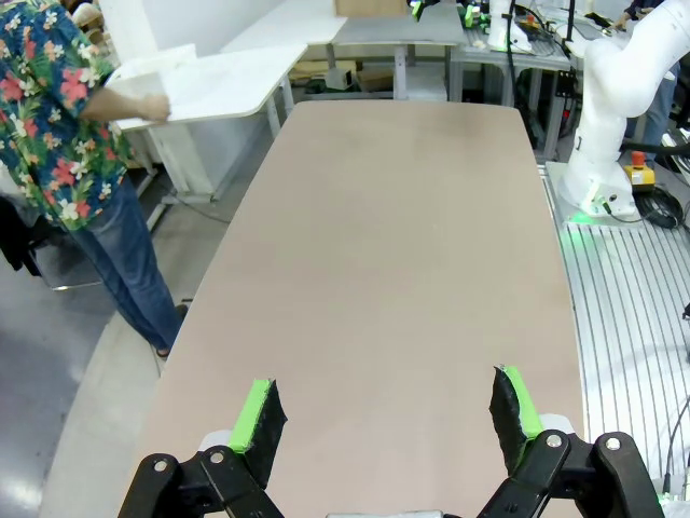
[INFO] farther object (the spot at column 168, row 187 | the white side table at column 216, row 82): spot at column 168, row 187
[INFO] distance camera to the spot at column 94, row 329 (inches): 69.3
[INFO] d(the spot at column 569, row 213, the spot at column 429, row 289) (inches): 20.6
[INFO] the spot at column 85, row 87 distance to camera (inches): 27.3
